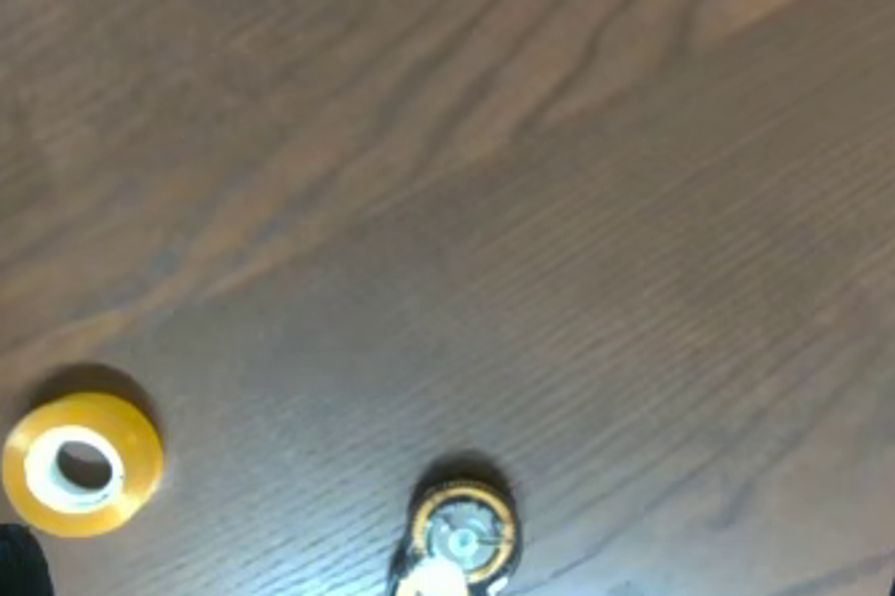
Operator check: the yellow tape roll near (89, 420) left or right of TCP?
Left.
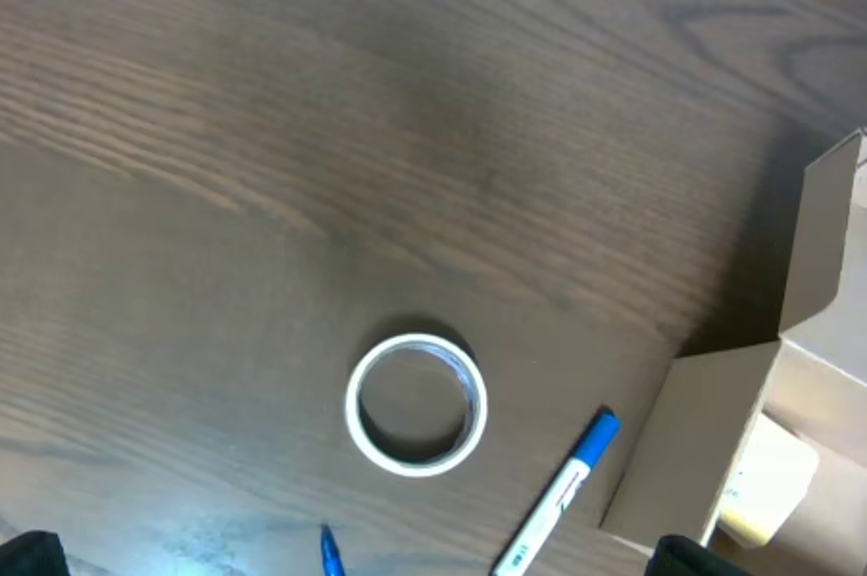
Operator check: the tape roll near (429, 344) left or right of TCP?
Right.
